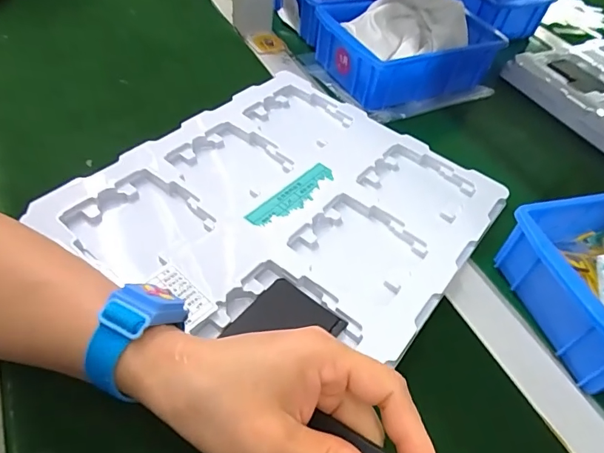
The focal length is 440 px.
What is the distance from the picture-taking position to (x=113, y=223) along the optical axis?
35.8cm

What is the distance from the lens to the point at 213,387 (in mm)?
191

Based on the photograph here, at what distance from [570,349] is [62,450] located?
332 millimetres

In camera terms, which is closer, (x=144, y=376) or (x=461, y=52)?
(x=144, y=376)

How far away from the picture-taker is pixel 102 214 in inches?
13.95

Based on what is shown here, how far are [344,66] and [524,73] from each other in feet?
0.780

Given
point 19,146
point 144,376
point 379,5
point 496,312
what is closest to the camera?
point 144,376

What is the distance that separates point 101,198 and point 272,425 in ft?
0.823

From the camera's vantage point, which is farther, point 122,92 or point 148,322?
point 122,92

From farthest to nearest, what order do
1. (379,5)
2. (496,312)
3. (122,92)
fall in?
(379,5), (122,92), (496,312)

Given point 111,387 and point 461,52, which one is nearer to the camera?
point 111,387

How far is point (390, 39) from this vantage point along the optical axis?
0.522m

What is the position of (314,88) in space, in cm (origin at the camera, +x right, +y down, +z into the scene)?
(1.4, -15.3, 49.5)

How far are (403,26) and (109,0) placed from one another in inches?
16.37

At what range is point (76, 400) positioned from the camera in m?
0.263

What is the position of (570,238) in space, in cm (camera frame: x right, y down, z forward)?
(23.5, 1.1, 38.9)

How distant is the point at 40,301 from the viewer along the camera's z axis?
0.230 metres

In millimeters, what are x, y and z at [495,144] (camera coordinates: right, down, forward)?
(226, -96, 519)

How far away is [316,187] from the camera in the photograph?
0.393m

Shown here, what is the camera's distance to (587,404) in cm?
31.2

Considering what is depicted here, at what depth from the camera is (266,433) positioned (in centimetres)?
18.4

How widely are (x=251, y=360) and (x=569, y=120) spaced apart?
52.8 cm

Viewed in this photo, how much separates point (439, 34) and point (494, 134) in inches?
5.13
